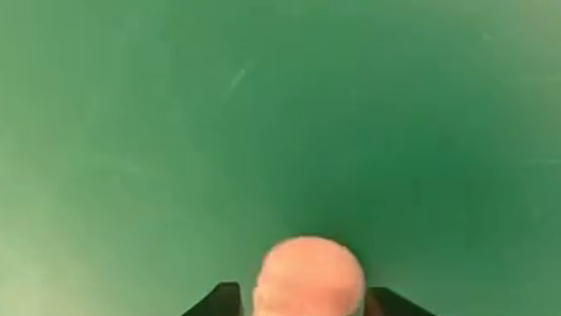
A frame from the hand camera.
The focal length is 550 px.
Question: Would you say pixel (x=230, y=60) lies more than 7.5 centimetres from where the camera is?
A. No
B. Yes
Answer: B. Yes

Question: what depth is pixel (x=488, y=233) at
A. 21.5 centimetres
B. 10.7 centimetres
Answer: B. 10.7 centimetres

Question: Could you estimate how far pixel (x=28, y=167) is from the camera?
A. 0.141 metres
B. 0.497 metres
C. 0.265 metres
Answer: A. 0.141 metres

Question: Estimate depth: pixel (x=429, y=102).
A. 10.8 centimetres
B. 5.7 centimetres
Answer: A. 10.8 centimetres

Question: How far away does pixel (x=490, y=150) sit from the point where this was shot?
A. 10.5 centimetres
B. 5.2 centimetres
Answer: A. 10.5 centimetres

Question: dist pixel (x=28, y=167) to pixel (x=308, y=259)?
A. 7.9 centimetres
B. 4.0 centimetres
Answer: A. 7.9 centimetres

